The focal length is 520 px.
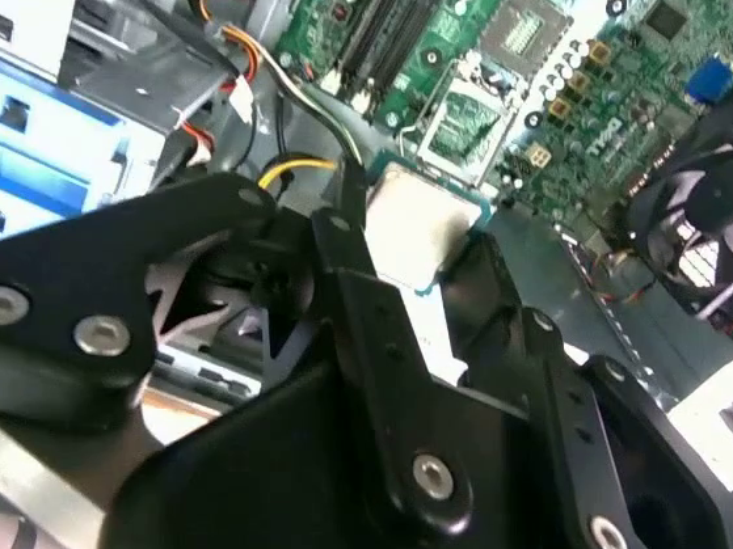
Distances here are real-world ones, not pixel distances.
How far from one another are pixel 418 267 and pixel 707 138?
20.9 cm

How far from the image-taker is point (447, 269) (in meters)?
0.156

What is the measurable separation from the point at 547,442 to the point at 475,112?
268 mm

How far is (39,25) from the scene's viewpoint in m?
0.157

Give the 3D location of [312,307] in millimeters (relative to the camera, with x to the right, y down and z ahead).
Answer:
(-10, 6, 97)

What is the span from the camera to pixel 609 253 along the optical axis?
325mm

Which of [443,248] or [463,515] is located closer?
[463,515]

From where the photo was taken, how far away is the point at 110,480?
0.062 metres

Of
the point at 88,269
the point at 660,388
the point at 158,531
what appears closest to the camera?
the point at 158,531

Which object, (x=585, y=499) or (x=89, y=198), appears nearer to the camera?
(x=585, y=499)

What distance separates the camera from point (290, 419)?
0.070 meters

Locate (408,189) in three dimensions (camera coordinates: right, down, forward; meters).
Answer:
(0.012, -0.023, 0.142)

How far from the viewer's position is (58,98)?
0.162m

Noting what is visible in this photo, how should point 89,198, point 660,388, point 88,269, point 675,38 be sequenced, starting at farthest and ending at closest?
1. point 675,38
2. point 660,388
3. point 89,198
4. point 88,269

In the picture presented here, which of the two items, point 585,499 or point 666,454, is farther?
point 666,454

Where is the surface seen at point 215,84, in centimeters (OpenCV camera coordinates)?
(-6.6, -8.3, 22.4)

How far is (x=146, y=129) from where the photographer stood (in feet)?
0.581

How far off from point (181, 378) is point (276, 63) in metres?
0.185

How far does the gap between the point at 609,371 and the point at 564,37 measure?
0.798 feet

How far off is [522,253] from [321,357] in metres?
0.233

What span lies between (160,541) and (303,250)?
0.214 ft

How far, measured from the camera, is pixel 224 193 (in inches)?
4.17

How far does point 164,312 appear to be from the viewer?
0.313 feet
